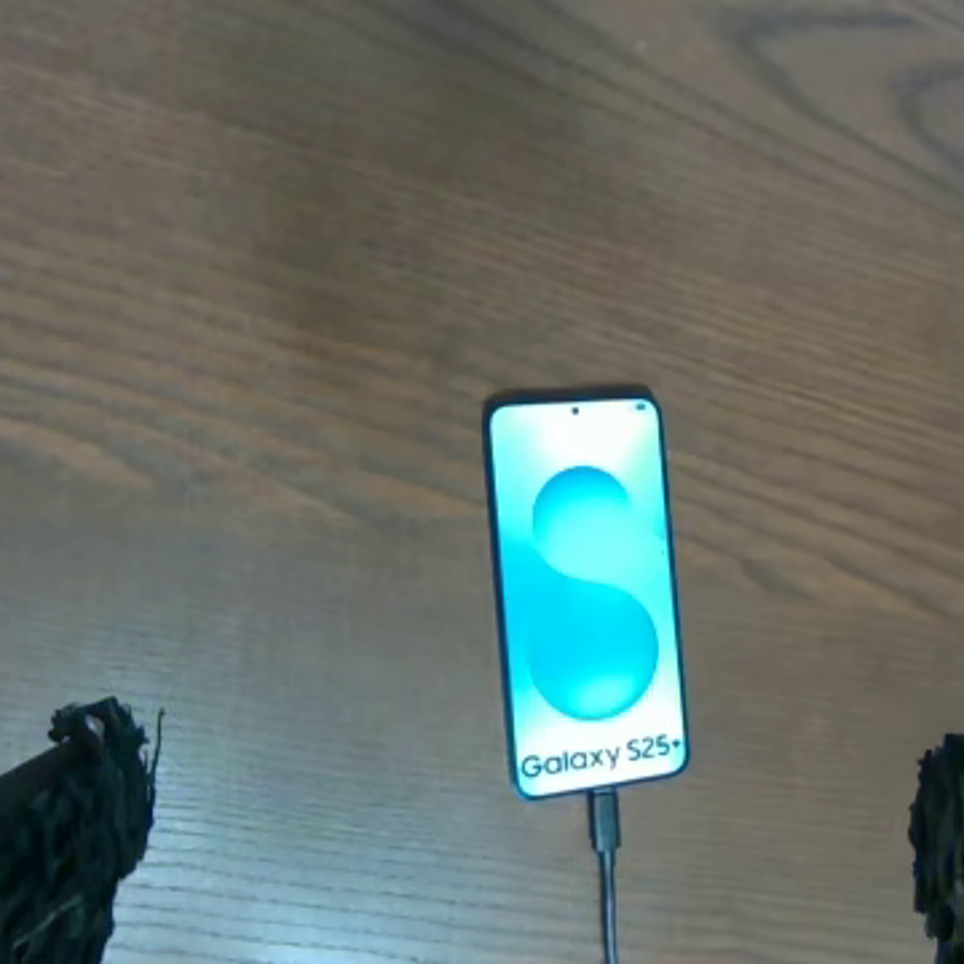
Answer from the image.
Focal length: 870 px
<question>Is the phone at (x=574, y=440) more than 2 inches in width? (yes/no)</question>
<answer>Yes</answer>
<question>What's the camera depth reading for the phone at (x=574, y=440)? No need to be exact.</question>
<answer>14 inches</answer>
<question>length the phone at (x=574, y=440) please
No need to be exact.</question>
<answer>6 inches</answer>
